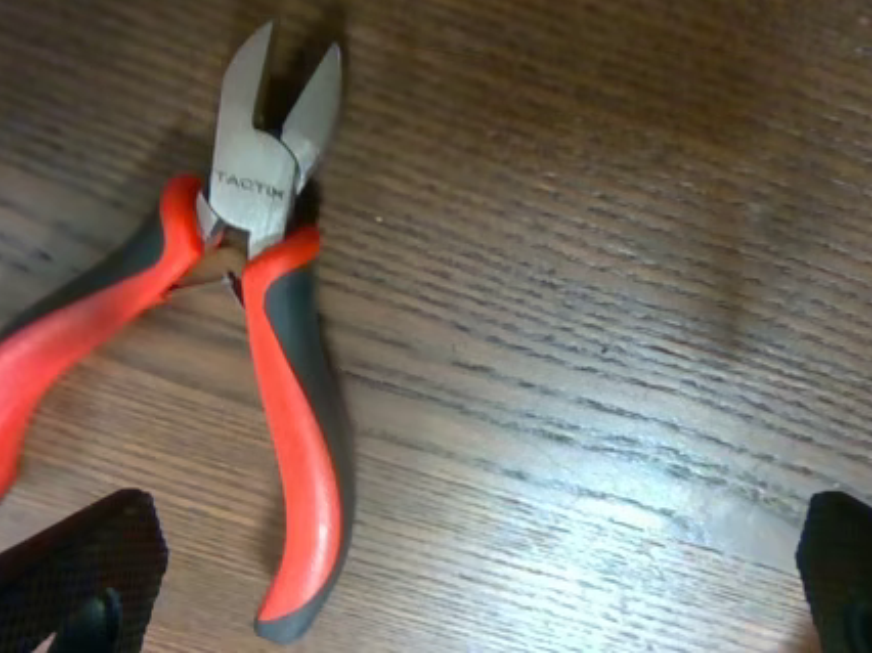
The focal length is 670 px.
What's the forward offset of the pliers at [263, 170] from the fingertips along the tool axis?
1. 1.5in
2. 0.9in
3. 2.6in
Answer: 2.
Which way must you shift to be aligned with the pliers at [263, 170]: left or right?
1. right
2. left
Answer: 2.
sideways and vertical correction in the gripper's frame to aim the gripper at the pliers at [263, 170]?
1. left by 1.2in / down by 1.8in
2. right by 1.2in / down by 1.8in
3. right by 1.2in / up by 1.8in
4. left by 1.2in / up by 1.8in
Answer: 4.
